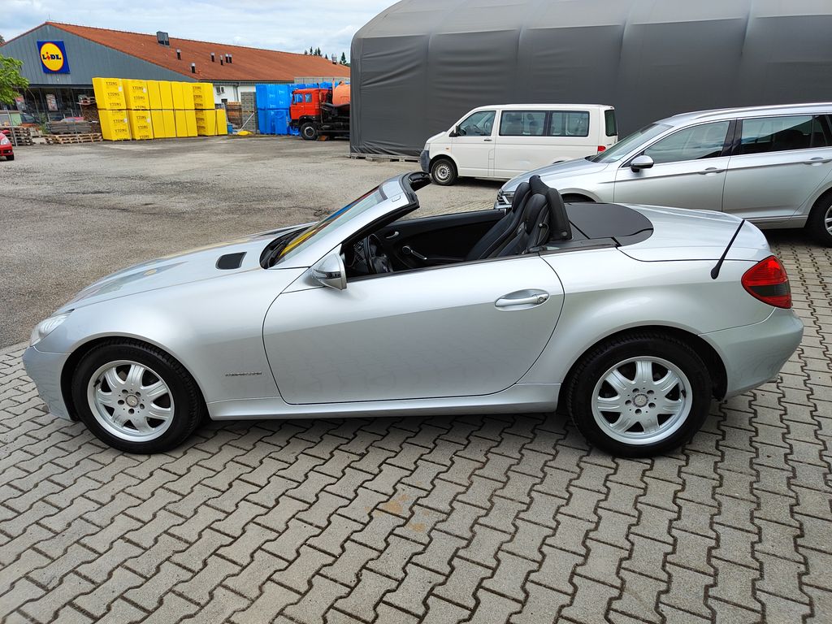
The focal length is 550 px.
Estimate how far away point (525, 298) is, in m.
2.366
